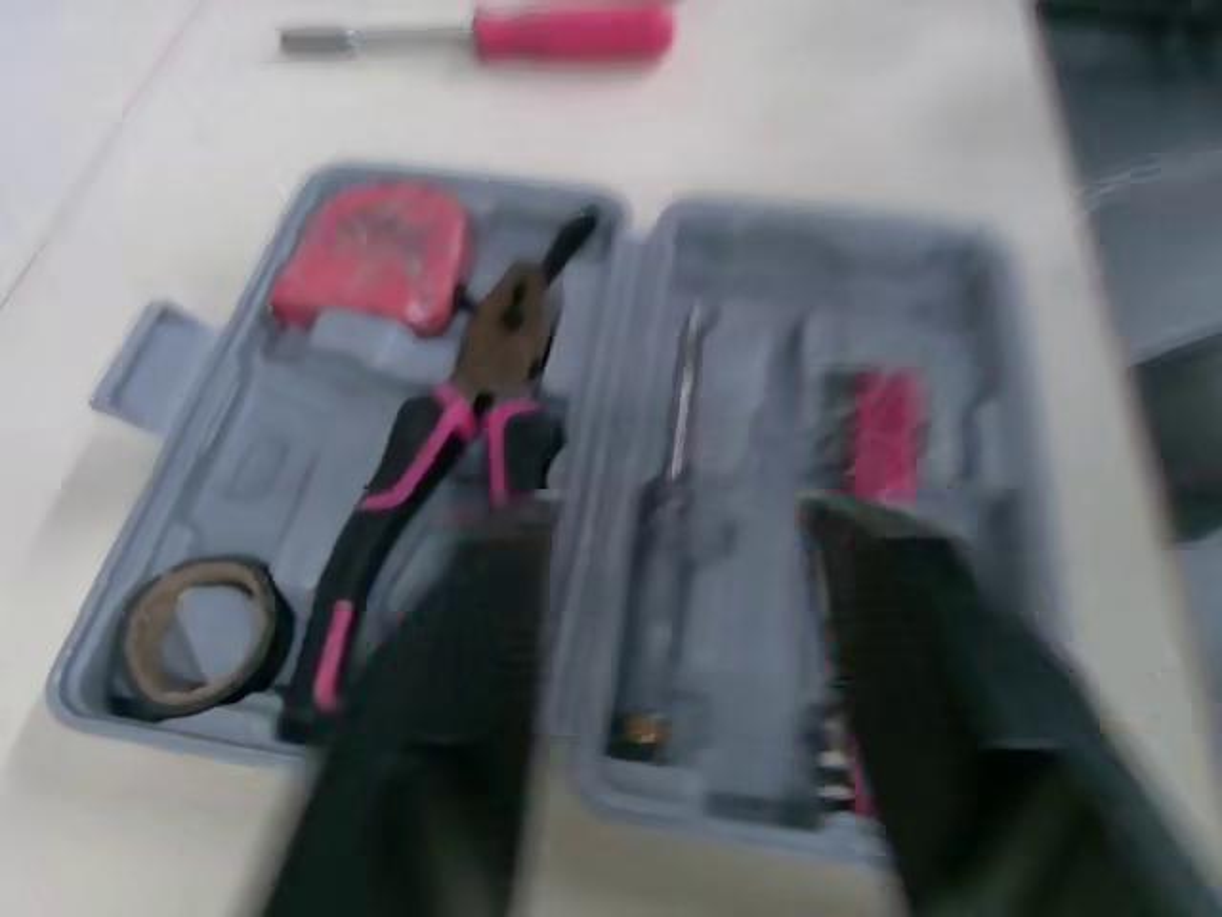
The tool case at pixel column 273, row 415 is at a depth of 0.232 m.
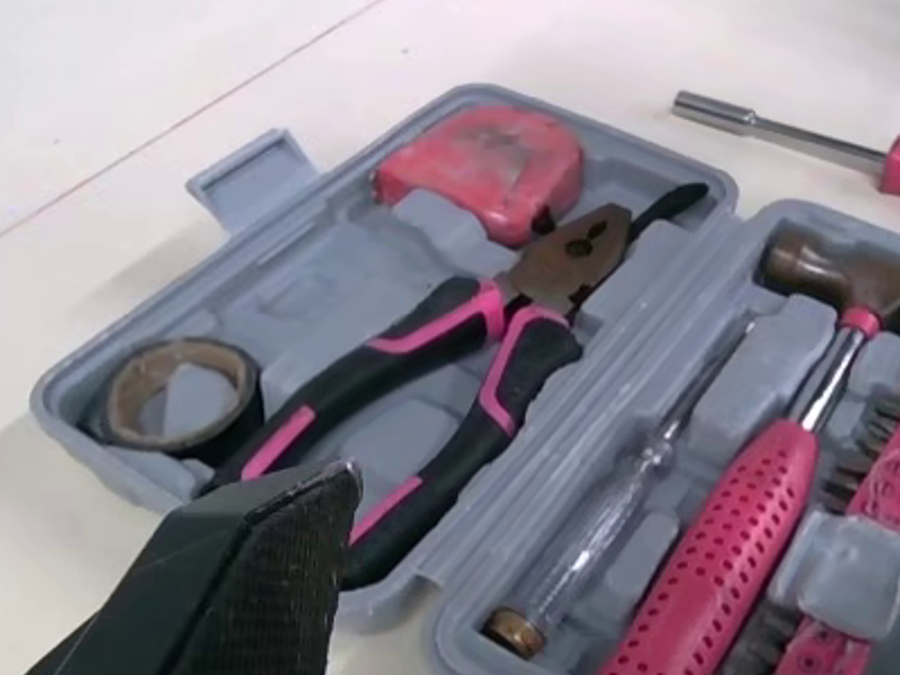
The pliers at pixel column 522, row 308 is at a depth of 0.260 m.
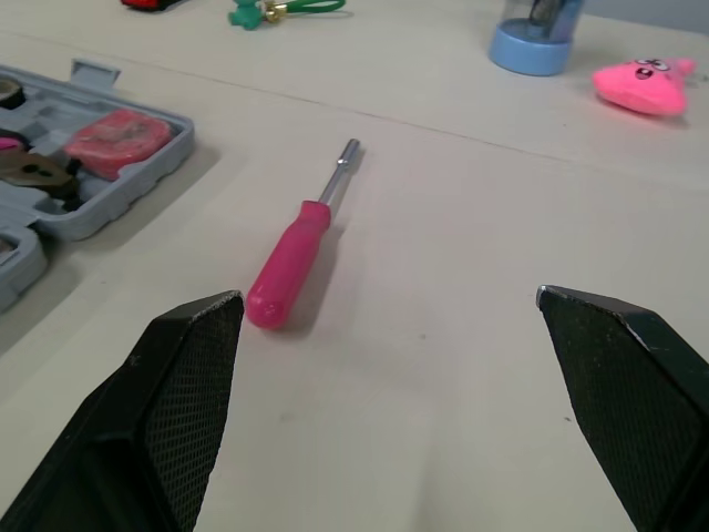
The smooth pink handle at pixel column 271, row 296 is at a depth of 0.196 m.
